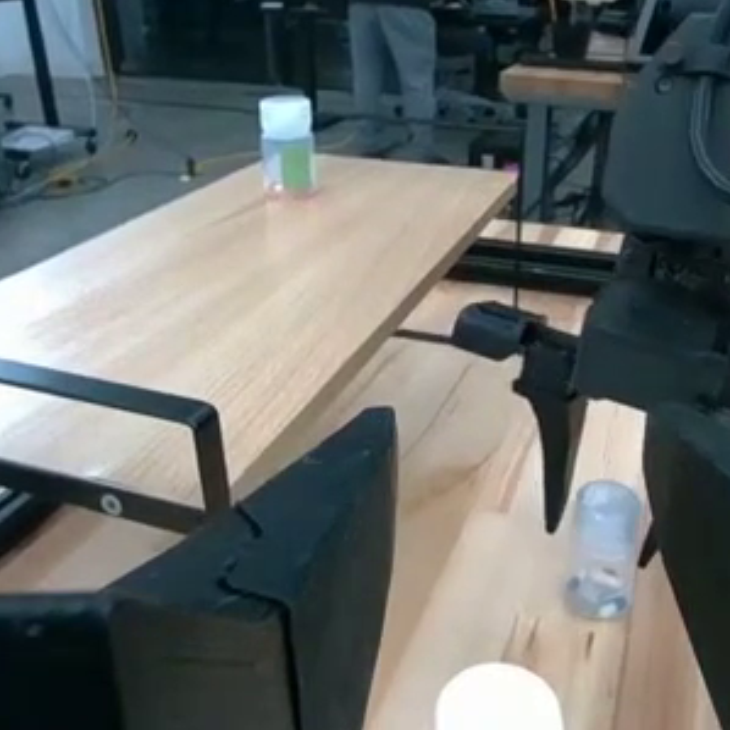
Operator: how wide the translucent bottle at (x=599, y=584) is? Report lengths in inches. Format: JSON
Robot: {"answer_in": 1.1}
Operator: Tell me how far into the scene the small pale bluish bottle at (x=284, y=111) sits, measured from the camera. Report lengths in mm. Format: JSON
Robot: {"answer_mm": 502}
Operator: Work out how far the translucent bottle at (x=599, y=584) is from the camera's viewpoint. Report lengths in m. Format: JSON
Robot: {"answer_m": 0.384}
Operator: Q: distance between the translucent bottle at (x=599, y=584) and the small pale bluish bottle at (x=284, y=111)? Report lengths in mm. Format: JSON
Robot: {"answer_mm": 336}
